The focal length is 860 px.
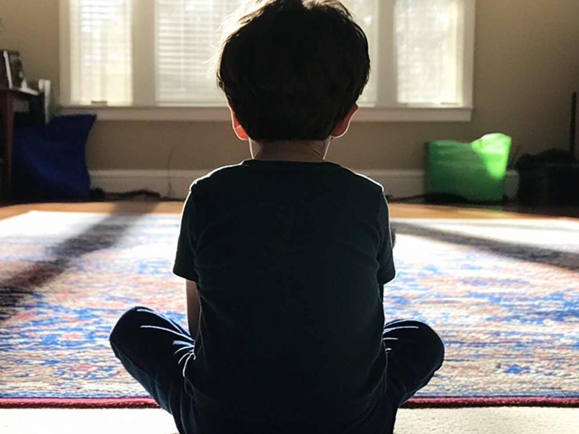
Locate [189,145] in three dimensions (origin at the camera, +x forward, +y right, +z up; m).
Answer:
(5.31, -0.62, 0.44)

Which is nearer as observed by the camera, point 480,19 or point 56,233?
point 56,233

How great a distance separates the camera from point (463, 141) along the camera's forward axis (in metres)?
5.35

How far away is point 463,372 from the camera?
1.05 m

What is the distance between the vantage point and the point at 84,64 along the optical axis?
205 inches

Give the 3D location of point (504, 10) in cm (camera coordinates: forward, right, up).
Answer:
(525, 132, 126)

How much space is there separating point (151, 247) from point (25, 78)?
314 cm

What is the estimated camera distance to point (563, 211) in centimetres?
419

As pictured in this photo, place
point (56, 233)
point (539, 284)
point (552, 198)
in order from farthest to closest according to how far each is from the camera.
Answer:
point (552, 198), point (56, 233), point (539, 284)

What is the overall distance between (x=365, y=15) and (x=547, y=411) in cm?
453

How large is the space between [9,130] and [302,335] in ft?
14.1

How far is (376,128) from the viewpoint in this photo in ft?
17.4

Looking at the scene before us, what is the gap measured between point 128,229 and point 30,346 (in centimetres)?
181

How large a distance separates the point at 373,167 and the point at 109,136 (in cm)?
165

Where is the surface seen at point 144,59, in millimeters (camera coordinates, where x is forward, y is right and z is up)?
(5184, -873, 951)

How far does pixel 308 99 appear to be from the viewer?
0.71 meters

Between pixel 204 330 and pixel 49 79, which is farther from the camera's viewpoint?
pixel 49 79

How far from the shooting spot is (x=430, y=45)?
5240 mm

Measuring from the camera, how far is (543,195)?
16.2ft

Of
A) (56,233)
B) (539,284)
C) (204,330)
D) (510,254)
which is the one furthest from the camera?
(56,233)

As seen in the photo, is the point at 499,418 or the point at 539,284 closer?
the point at 499,418

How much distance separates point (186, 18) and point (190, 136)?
0.71 m

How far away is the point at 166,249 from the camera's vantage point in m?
2.35
